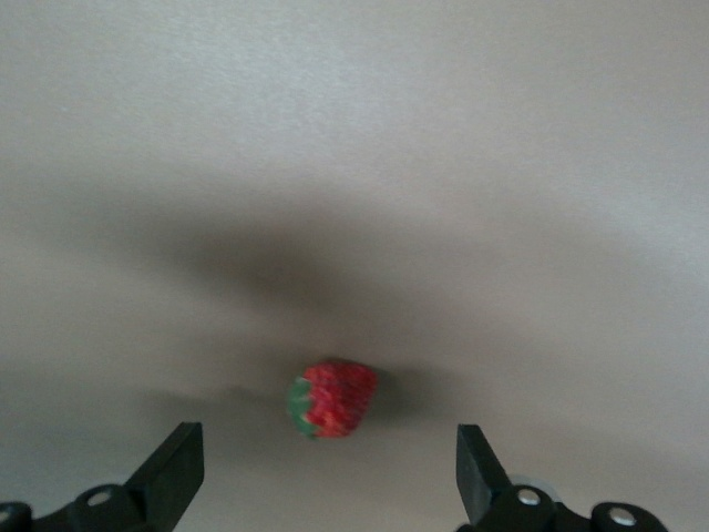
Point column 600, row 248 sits 190 mm from the camera.
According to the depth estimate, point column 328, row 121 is 160 mm from the camera.
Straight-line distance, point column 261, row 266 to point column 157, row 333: 50 mm.
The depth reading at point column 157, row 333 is 172 mm.
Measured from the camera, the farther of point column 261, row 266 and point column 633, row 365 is point column 633, row 365.
